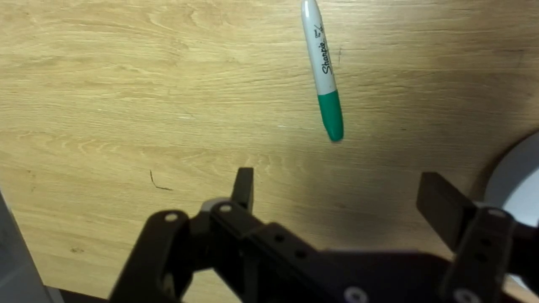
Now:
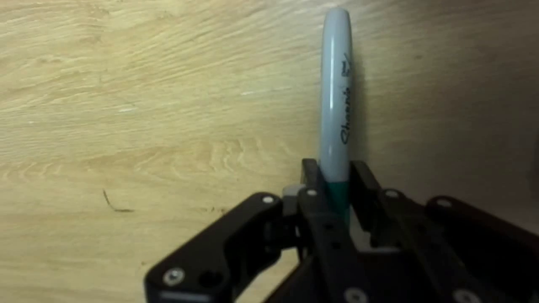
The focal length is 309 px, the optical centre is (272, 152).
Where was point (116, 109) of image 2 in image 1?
[176, 115]
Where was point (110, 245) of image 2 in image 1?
[145, 211]
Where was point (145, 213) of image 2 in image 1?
[181, 192]
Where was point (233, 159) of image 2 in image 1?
[261, 168]
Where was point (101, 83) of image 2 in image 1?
[168, 94]
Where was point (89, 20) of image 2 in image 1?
[171, 49]
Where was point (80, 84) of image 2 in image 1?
[150, 92]
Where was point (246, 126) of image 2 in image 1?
[276, 148]
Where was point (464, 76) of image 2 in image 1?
[429, 147]
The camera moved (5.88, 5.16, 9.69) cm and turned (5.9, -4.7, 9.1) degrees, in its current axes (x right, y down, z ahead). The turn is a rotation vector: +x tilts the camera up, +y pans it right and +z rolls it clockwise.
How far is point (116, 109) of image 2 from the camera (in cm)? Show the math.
In image 1: (176, 115)
Lens distortion: small
Without the rotation = (176, 115) rotated by (-5.9, 4.7, -9.1) degrees = (201, 161)
Shift in x = 201 − 116 = 85 px
Pixels from centre = 201 − 272 = -71 px
Depth = (focal length × move right − pixels from centre × move ahead) / shift = (309 × 5.88 − (-71) × 9.69) / 85 = (1816.92 − (-687.99)) / 85 = 2504.91 / 85 = 29.5 cm
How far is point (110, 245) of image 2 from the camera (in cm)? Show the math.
In image 1: (145, 211)
Lens distortion: small
Without the rotation = (145, 211) rotated by (-5.9, 4.7, -9.1) degrees = (184, 260)
Shift in x = 184 − 110 = 74 px
Pixels from centre = 184 − 272 = -88 px
Depth = (focal length × move right − pixels from centre × move ahead) / shift = (309 × 5.88 − (-88) × 9.69) / 74 = (1816.92 − (-852.72)) / 74 = 2669.64 / 74 = 36.1 cm
